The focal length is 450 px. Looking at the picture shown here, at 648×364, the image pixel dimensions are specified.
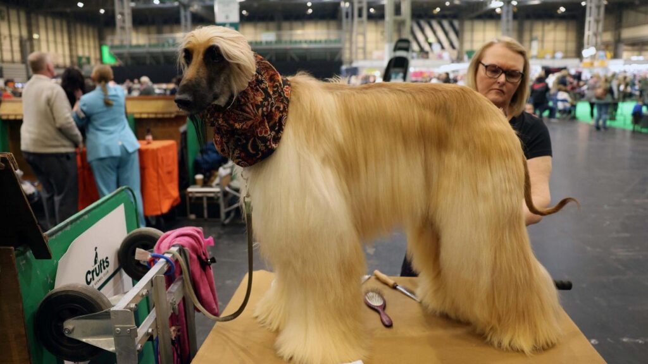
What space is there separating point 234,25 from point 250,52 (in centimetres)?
290

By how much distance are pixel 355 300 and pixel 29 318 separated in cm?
92

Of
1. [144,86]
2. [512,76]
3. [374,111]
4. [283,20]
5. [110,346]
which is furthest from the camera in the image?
[283,20]

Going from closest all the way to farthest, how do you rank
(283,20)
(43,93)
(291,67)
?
(43,93) < (291,67) < (283,20)

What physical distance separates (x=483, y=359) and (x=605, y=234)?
135 inches

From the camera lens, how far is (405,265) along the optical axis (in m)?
2.57

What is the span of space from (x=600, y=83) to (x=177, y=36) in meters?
12.8

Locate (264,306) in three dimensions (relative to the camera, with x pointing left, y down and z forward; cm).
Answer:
(23, 48, 174)

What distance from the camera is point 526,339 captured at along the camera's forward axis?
1490mm

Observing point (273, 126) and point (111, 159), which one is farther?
point (111, 159)

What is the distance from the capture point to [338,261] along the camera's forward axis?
134 centimetres

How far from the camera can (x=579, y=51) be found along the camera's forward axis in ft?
84.2

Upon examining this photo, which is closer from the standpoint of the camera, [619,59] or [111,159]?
[111,159]

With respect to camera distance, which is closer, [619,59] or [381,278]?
[381,278]

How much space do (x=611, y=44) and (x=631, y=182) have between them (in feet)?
58.9

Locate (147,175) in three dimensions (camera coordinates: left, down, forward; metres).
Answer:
(1.77, -0.06, 4.48)

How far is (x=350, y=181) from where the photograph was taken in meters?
1.42

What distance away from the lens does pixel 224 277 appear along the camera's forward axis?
138 inches

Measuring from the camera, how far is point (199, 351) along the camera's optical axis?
153 cm

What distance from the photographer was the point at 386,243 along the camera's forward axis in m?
4.27

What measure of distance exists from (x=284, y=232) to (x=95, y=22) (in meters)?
16.3

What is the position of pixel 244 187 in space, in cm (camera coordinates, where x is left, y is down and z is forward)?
(26, 2, 145)

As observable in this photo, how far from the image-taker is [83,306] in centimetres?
122
